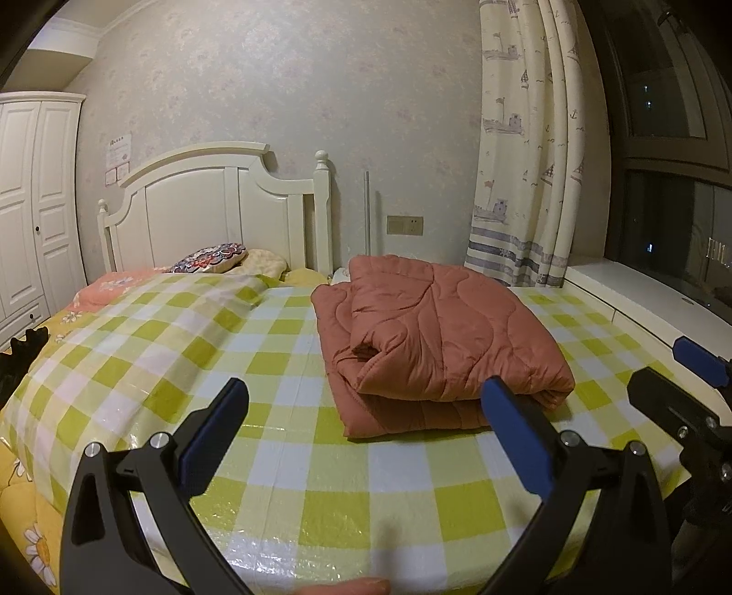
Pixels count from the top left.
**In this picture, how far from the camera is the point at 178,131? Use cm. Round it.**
about 112 centimetres

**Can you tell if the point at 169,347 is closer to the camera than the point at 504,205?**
yes

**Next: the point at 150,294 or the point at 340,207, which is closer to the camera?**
the point at 150,294

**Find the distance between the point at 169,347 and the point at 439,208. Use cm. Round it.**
about 126 centimetres

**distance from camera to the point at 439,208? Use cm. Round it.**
about 130 centimetres

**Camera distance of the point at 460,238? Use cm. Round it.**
about 135 centimetres

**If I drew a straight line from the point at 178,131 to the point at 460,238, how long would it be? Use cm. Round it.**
about 168 centimetres

